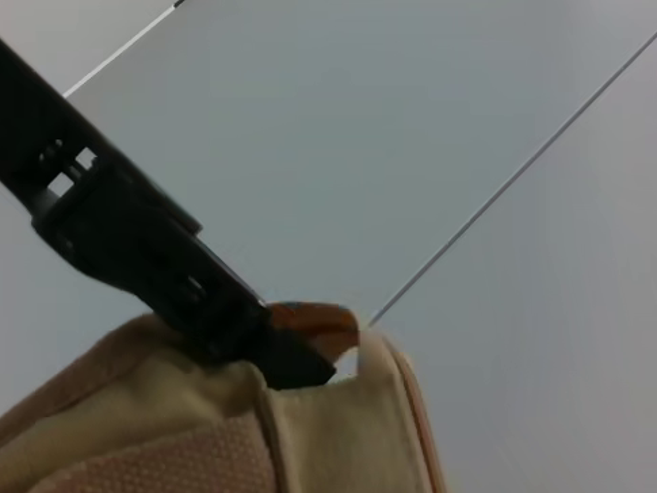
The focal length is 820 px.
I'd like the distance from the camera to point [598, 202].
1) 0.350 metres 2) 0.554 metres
2
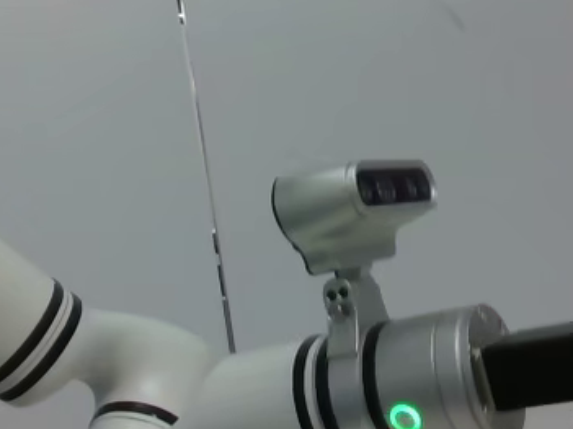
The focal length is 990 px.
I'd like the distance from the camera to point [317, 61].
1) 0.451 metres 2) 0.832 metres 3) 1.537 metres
2
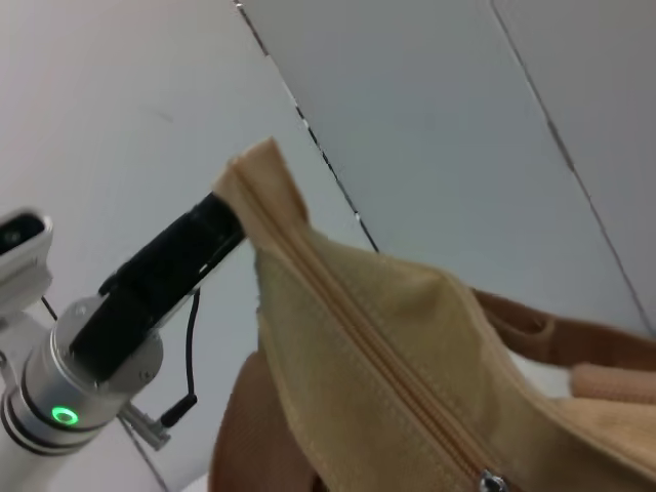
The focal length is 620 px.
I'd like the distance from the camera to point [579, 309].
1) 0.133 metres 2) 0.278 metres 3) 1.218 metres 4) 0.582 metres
4
